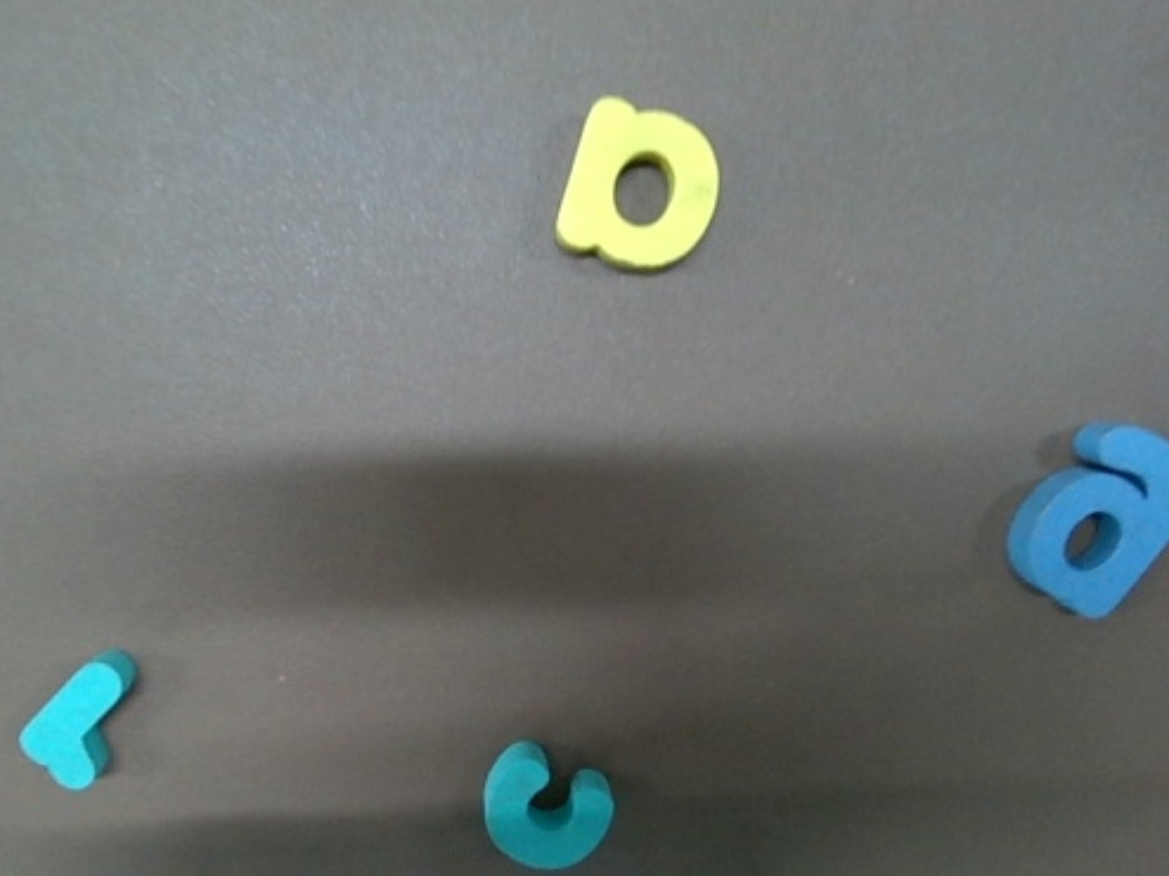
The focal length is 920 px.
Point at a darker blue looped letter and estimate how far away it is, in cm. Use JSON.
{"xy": [1096, 517], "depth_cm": 17.2}
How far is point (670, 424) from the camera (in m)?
0.17
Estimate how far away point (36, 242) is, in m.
0.16
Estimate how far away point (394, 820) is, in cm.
18.9
